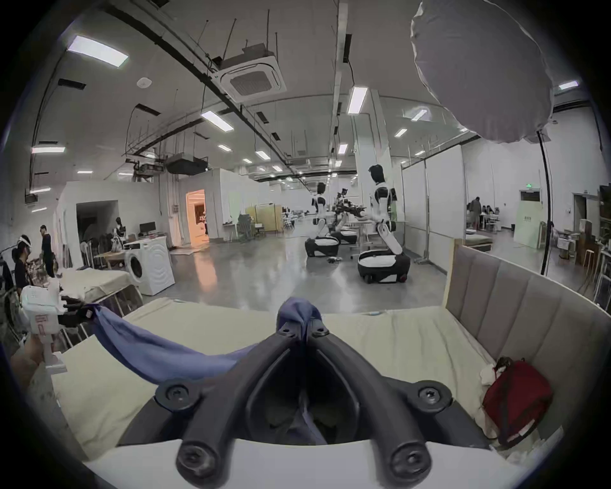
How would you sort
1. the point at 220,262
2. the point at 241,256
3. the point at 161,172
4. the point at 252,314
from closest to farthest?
the point at 252,314 < the point at 220,262 < the point at 241,256 < the point at 161,172

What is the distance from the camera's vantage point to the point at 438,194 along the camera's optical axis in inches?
85.83

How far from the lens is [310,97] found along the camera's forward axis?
478.5 cm

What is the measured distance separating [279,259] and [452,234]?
3.24 m

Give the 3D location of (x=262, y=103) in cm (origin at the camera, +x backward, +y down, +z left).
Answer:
(-493.8, -492.3, 150.5)

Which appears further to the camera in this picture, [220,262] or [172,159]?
[172,159]

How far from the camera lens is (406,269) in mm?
2084

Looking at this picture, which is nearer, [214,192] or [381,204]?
[381,204]

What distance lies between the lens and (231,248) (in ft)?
17.91

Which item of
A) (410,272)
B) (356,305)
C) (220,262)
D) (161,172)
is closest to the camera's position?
(356,305)

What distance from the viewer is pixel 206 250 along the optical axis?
5501 millimetres

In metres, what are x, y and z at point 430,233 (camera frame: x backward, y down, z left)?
(-2.555, -0.182, -2.082)

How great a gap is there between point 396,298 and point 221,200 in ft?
21.92

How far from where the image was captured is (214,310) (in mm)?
970

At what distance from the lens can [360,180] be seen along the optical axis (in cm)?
524.5

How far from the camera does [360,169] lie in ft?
17.03

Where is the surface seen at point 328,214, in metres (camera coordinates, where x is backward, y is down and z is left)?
(-3.574, -0.615, -0.470)

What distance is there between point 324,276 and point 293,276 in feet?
1.63

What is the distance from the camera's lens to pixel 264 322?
0.86 m

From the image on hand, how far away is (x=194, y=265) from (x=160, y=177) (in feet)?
16.83

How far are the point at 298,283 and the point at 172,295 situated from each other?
6.394 ft

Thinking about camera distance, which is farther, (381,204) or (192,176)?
(192,176)

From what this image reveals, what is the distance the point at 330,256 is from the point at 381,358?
3.12 metres
